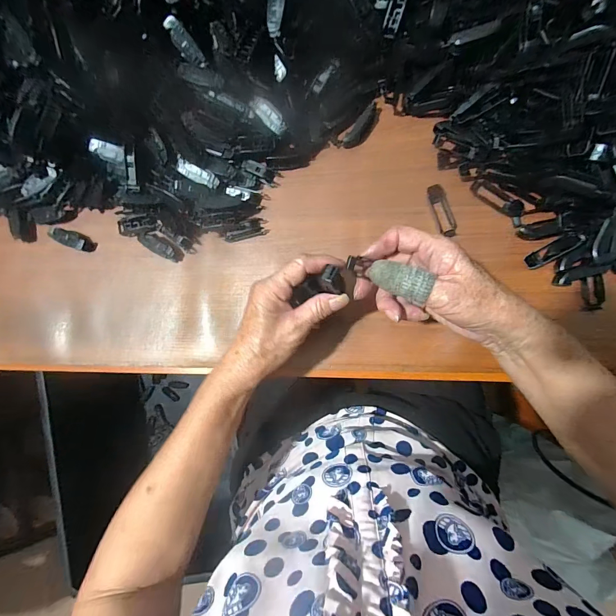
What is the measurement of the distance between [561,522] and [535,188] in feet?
2.13

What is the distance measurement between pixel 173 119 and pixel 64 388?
26.75 inches

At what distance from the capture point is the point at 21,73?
1.079ft

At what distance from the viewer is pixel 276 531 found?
0.964 ft

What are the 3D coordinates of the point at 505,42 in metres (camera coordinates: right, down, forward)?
(0.180, -0.242, 0.301)

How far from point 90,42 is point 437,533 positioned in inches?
21.11

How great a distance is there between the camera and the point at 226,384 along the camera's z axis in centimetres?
28.2

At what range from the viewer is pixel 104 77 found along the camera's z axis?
333mm

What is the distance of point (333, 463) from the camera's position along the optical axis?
1.149 feet

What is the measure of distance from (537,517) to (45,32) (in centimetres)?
102.8

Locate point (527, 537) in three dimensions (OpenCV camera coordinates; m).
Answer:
(0.435, 0.455, 0.655)

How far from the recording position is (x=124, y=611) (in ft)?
0.87

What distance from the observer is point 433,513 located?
0.27 meters

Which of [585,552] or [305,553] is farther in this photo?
[585,552]

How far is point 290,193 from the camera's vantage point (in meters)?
0.39

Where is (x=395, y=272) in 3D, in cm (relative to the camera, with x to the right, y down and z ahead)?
(6.8, -2.7, 25.5)

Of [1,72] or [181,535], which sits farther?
[1,72]

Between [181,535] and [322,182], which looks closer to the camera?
[181,535]

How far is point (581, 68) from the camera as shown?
0.29 meters

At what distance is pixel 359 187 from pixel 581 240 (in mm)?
232

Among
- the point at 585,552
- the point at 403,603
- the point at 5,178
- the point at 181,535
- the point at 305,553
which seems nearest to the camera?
the point at 403,603

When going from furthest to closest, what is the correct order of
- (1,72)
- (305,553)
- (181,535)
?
(1,72)
(181,535)
(305,553)

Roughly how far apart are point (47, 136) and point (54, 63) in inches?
2.78
